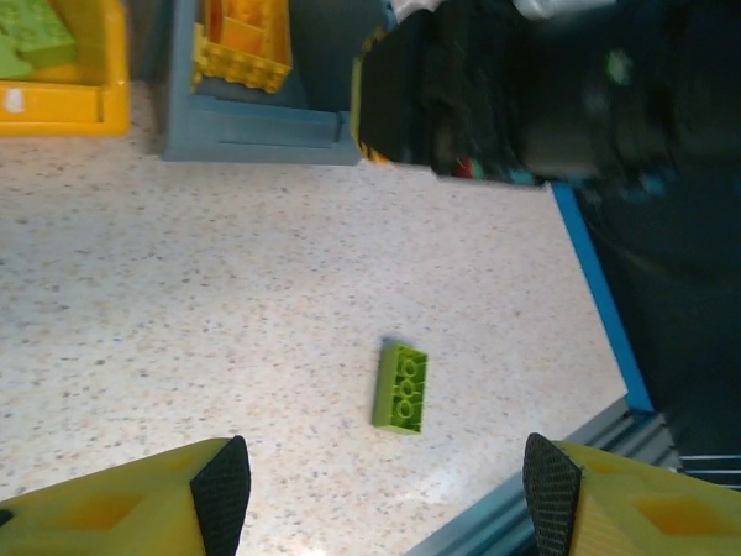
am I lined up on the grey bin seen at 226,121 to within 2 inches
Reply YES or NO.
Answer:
NO
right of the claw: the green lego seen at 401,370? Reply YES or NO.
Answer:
YES
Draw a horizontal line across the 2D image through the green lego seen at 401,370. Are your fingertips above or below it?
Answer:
below
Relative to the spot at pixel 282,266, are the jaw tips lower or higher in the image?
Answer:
lower
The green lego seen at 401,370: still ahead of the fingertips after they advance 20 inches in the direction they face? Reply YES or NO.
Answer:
NO
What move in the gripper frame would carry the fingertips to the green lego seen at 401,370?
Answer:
right by 0.4 inches / down by 6.0 inches / forward by 9.3 inches
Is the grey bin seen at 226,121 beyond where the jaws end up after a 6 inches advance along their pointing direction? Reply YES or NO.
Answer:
YES
